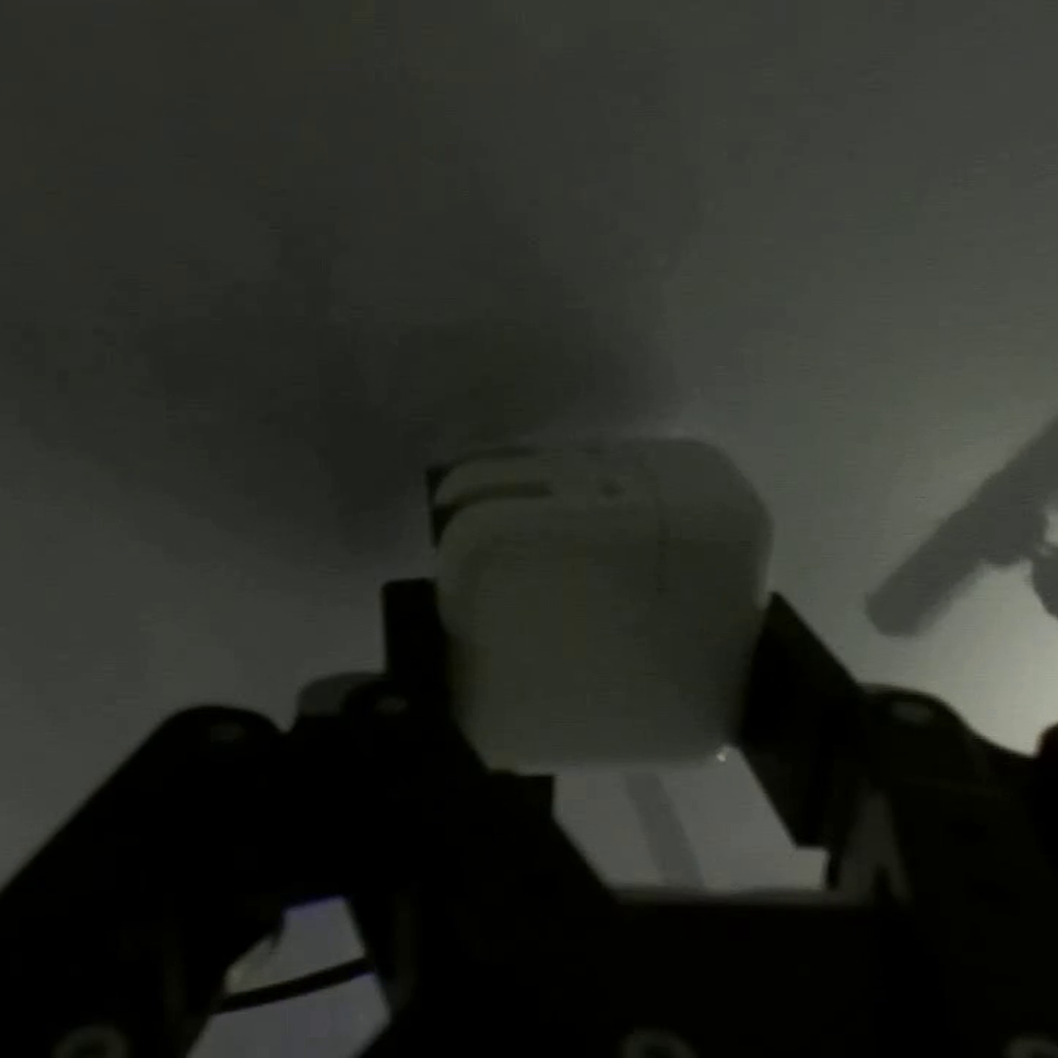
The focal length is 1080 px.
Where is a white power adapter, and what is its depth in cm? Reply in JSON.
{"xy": [604, 541], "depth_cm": 13.8}
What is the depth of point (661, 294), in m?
0.153
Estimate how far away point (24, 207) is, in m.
0.130
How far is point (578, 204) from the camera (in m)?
0.142
